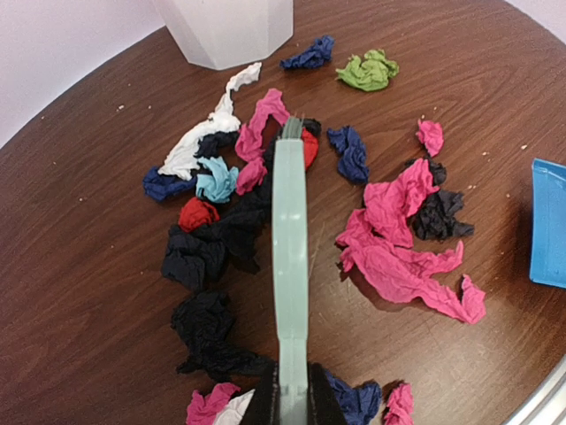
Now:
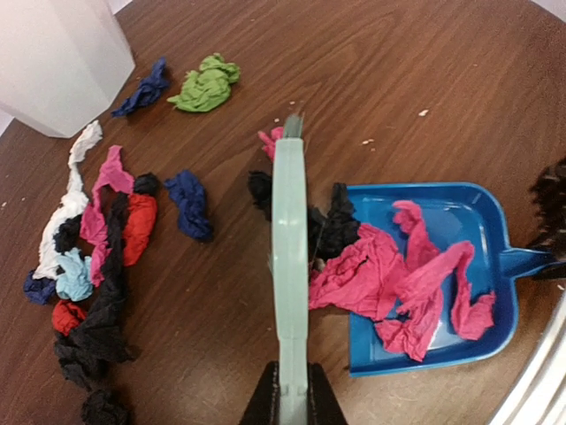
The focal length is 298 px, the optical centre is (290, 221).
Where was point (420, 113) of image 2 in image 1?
[522, 146]
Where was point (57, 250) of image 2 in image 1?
[198, 154]
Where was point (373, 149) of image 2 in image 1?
[489, 160]
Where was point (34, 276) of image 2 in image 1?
[159, 171]
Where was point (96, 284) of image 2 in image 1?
[240, 193]
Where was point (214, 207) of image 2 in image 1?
[369, 162]
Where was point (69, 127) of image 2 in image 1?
[225, 60]
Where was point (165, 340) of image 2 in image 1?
hidden
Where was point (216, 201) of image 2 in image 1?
[371, 158]
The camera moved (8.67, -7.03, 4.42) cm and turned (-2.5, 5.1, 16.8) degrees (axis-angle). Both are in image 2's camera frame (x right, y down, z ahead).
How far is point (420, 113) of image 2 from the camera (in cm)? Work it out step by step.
In image 1: (522, 146)
Lens distortion: too large to triangulate
Depth ≈ 22.4 cm
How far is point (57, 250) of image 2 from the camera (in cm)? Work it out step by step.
In image 1: (198, 154)
Lens distortion: too large to triangulate
Depth ≈ 21.2 cm
